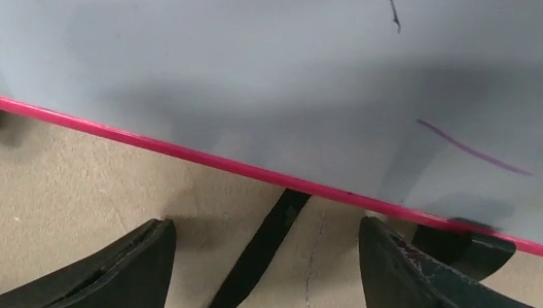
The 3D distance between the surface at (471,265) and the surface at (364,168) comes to forty-three millimetres.
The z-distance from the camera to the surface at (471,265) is one hundred sixteen millimetres.
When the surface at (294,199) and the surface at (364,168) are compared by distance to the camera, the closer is the surface at (364,168).
